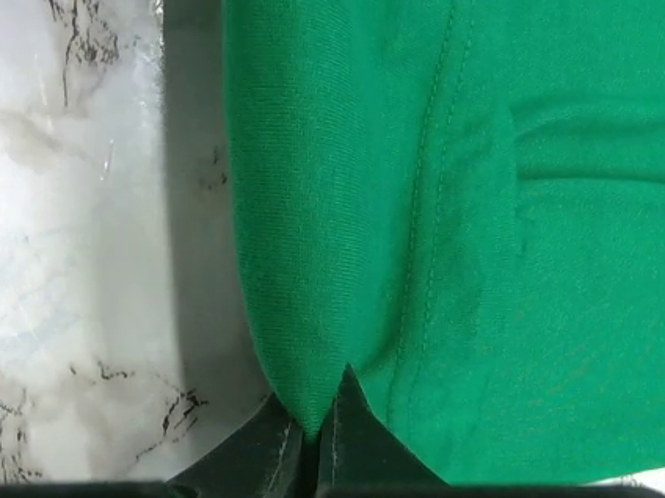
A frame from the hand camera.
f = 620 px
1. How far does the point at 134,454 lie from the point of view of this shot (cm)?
15.2cm.
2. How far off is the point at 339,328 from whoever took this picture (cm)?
The point at 339,328 sits about 11.5cm away.
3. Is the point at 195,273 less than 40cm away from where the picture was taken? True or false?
true
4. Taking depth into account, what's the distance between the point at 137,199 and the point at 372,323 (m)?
That's roughly 0.064m.
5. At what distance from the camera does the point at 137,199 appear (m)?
It's 0.149m away.
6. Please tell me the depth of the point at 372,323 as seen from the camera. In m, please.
The point at 372,323 sits about 0.151m away.
